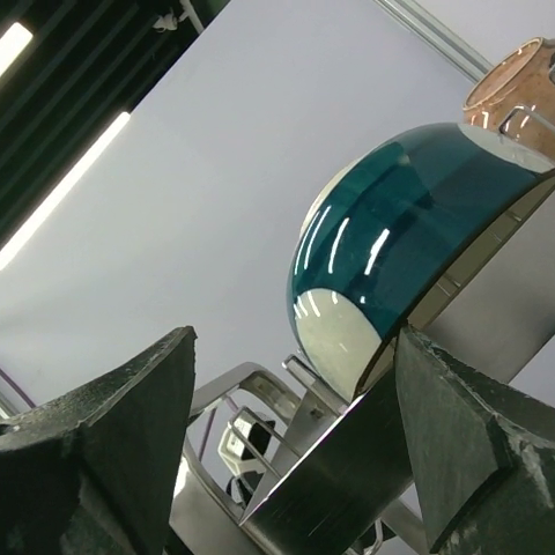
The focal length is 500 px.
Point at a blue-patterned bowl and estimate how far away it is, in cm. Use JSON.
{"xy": [419, 213], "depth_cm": 14.2}
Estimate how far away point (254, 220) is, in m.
0.880
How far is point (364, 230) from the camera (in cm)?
14.9
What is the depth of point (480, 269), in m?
0.154
